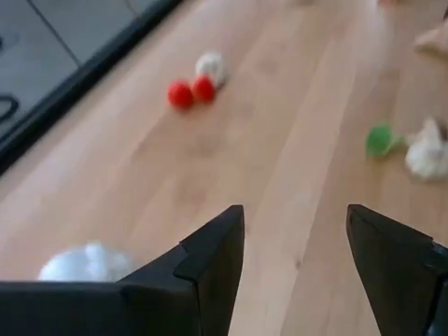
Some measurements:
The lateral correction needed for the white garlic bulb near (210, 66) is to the left.
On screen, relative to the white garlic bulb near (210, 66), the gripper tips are lower.
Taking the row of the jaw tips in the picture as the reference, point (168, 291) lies below it.
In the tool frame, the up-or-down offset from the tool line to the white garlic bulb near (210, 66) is 0.050 m up.
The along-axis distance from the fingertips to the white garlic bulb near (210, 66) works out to 0.270 m.
